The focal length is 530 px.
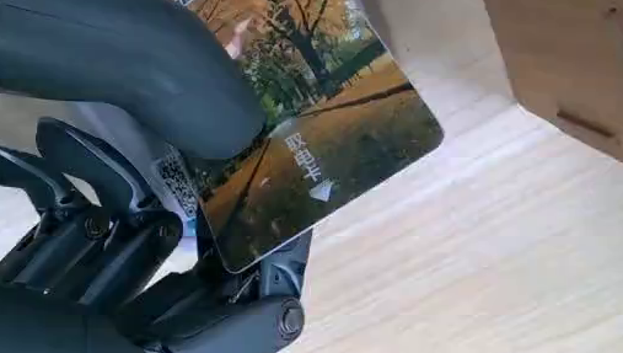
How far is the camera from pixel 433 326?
22.9 cm

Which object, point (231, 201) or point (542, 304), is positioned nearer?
point (231, 201)

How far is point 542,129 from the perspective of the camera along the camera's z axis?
200 millimetres

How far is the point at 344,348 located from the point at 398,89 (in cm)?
13.4

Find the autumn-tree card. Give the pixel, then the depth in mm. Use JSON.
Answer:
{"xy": [289, 111], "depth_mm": 124}

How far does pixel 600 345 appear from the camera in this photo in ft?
0.846

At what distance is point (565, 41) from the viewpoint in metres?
0.154

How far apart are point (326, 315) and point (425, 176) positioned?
67 millimetres

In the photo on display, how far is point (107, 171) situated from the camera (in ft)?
0.453

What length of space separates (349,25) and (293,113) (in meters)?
0.024

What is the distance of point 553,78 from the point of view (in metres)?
0.171

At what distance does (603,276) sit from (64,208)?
0.219m

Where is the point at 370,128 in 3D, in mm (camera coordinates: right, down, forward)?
(13, -11, 123)

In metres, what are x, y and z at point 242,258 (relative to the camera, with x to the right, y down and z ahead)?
(-0.017, 0.019, 0.124)

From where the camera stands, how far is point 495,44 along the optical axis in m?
0.183

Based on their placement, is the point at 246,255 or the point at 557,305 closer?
the point at 246,255

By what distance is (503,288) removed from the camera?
0.229 meters

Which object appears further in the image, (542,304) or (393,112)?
(542,304)
